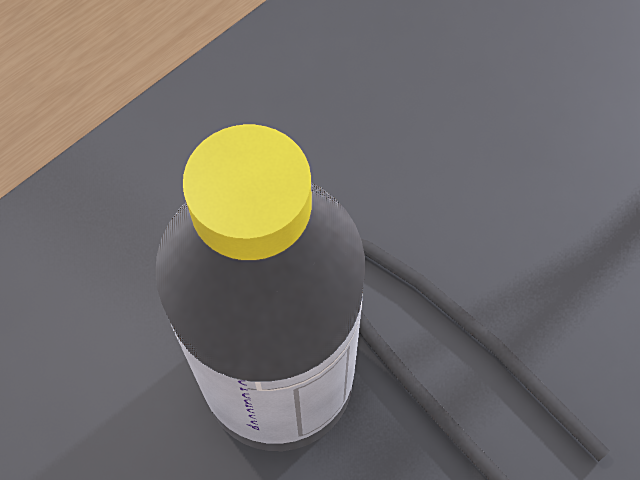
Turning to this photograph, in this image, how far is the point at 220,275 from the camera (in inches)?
9.37

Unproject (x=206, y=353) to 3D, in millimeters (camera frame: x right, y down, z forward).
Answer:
(-31, 31, 259)

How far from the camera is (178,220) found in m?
0.259

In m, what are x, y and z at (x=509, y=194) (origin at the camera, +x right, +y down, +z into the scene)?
(0.082, -0.020, 0.409)

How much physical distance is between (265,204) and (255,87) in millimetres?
223

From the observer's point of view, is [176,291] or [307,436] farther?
[307,436]

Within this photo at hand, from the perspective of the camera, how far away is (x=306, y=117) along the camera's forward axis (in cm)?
42.5

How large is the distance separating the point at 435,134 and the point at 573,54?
0.079m

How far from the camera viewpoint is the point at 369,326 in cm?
37.7

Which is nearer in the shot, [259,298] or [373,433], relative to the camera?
[259,298]

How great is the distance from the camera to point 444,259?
1.303ft

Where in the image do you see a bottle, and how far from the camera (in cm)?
(263, 288), 23.8 cm

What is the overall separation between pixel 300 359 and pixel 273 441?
0.098 meters

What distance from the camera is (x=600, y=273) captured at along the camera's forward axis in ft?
1.294

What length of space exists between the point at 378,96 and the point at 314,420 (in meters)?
0.163

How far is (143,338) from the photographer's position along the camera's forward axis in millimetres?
384

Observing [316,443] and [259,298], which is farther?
[316,443]

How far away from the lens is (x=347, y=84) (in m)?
0.432
